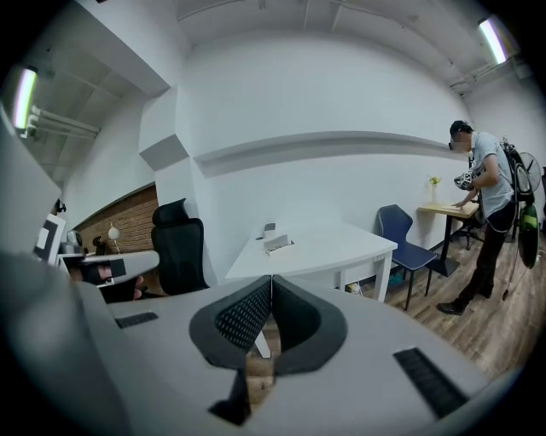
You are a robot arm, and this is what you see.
Q: Using depth, how far is the spot at (343, 107) from the spot at (163, 169)?
A: approximately 154 cm
Q: Find how much deeper the spot at (163, 169) is than the spot at (284, 304) in this image.
A: approximately 75 cm
Q: So how far is the spot at (351, 192) from the spot at (295, 167)?
A: approximately 53 cm
Q: Checking: how far is the spot at (209, 278) from my camera right now?
A: approximately 92 cm
Q: quick q: the spot at (378, 195) farther from cam than the spot at (343, 107)? Write 1 for yes and 0 for no.
A: 1
